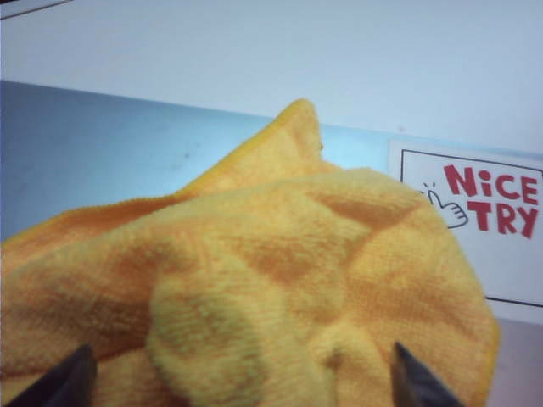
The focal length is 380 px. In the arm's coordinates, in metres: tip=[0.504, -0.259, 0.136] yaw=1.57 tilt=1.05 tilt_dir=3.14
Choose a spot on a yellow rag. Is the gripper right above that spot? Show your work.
Yellow rag: pixel (266, 284)
Where the gripper would land: (242, 363)
Error right in the picture ≈ 0.005 m
Error up in the picture ≈ 0.023 m
Picture right, in the arm's axes = (cos(yaw), sin(yaw)) = (cos(1.57), sin(1.57)) = (0.001, 1.000)
Picture up, in the arm's axes = (-sin(yaw), cos(yaw)) = (-1.000, 0.001)
Move = error right × picture right + error up × picture up = 0.005 × (0.001, 1.000) + 0.023 × (-1.000, 0.001) = (-0.023, 0.005) m
New position = tip + move = (0.504, -0.259) + (-0.023, 0.005) = (0.481, -0.254) m
Distance to move = √((-0.023)² + 0.005²) = 0.024 m
Lined up (within 0.02 m)? 0.024 ≥ 0.02, so no
